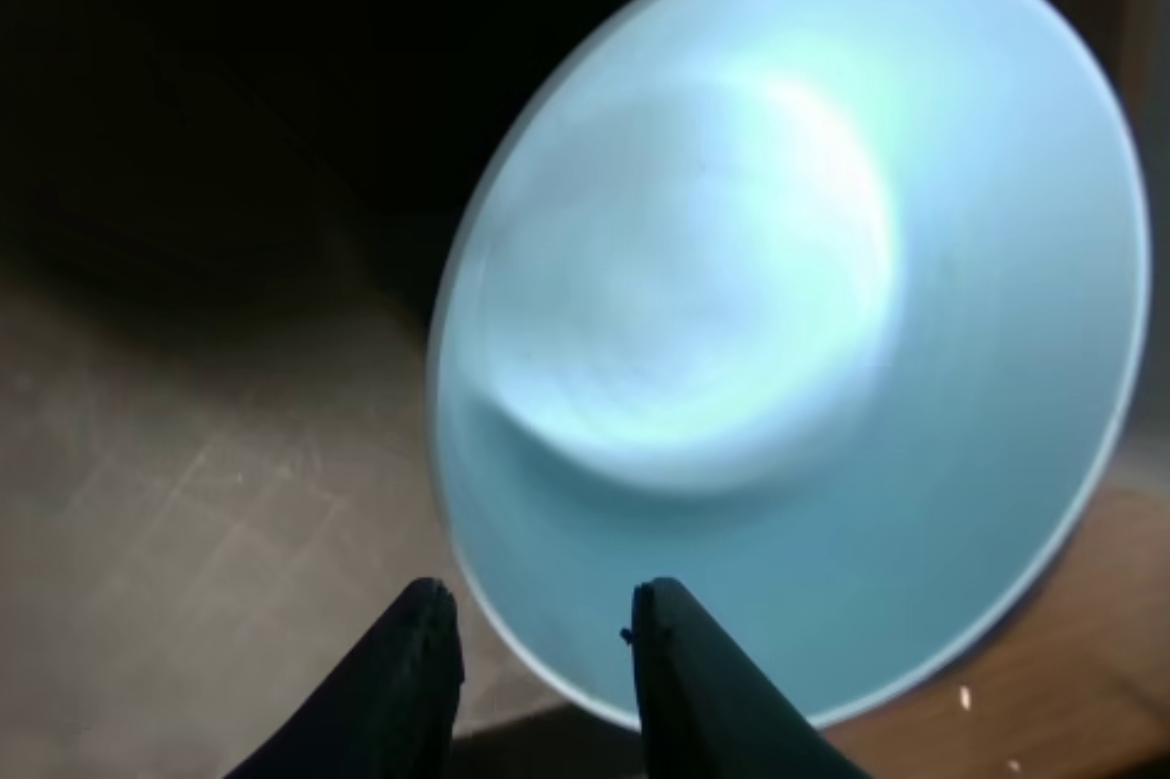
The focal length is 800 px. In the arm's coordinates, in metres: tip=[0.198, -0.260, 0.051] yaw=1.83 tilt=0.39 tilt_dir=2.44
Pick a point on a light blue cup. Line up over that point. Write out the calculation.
Light blue cup: pixel (795, 303)
Spot straight below the gripper: (493, 556)
Error right in the image ≈ 0.073 m
Error up in the image ≈ 0.025 m
Image right, in the arm's axes = (cos(yaw), sin(yaw)) = (cos(1.83), sin(1.83)) = (-0.256, 0.967)
Image up, in the arm's axes = (-sin(yaw), cos(yaw)) = (-0.967, -0.256)
Move = error right · image right + error up · image up = 0.073 · (-0.256, 0.967) + 0.025 · (-0.967, -0.256) = (-0.043, 0.064) m
New position = tip + move = (0.198, -0.260) + (-0.043, 0.064) = (0.155, -0.196) m
Distance to move = √((-0.043)² + 0.064²) = 0.077 m
Already lined up (within 0.02 m)? 0.077 ≥ 0.02, so no
